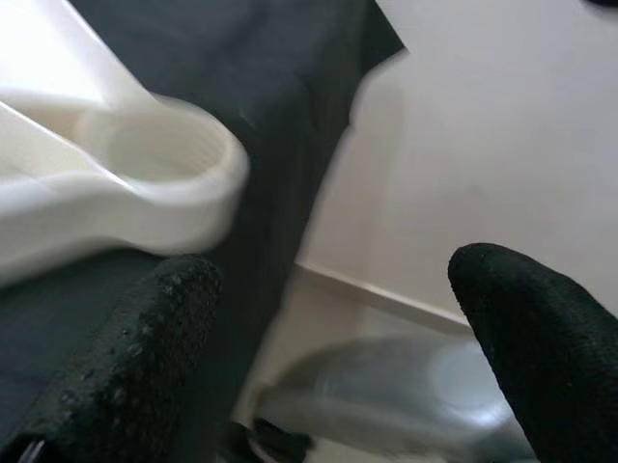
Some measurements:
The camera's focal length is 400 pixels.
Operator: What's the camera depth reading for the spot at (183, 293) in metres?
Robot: 0.079
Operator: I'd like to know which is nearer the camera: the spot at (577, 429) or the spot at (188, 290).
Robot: spot at (577, 429)
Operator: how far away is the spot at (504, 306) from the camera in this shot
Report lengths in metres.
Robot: 0.079
